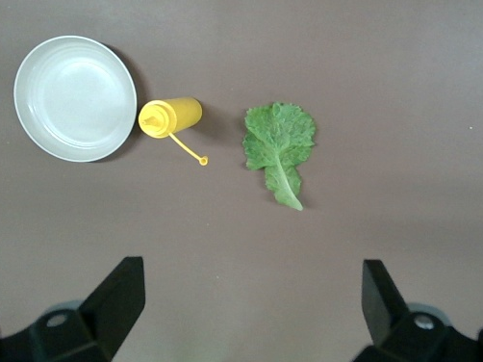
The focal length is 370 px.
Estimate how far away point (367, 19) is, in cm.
57.2
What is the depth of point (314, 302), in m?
0.648
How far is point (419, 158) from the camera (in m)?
0.602
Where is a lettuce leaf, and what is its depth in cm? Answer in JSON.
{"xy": [277, 142], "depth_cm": 58.8}
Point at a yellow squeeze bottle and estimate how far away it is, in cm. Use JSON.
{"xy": [171, 116], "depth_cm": 47.8}
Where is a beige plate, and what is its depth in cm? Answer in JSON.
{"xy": [73, 97], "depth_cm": 60.3}
